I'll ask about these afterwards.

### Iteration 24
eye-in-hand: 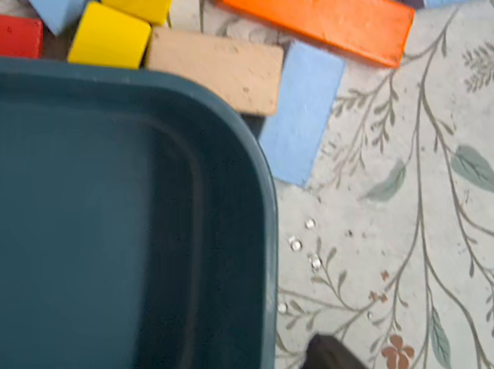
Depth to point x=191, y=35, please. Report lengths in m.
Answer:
0.208 m
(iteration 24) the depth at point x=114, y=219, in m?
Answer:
0.237 m
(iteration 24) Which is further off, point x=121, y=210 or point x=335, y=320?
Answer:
point x=335, y=320

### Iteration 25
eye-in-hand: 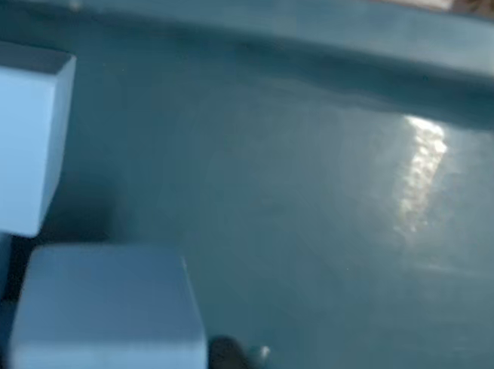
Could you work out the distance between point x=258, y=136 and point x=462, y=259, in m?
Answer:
0.053 m
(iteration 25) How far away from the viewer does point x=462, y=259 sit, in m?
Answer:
0.135 m
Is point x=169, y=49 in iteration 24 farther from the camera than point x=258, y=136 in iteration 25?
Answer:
yep

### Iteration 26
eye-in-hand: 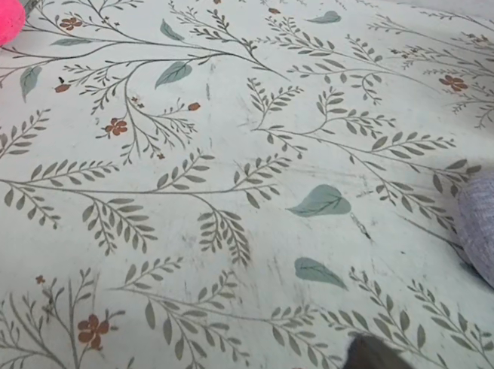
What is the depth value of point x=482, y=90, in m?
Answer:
0.360 m
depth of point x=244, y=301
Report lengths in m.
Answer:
0.240 m
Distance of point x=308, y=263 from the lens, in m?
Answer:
0.258 m
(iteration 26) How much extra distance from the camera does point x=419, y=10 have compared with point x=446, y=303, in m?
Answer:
0.155 m
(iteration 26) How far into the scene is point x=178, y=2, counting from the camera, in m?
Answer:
0.374 m
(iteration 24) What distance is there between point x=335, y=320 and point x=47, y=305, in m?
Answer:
0.137 m
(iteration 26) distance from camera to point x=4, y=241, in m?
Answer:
0.232 m
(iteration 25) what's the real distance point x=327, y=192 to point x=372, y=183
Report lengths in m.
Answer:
0.010 m
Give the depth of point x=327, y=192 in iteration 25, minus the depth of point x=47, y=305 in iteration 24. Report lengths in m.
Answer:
-0.109 m
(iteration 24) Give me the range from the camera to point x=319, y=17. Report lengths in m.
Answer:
0.239 m
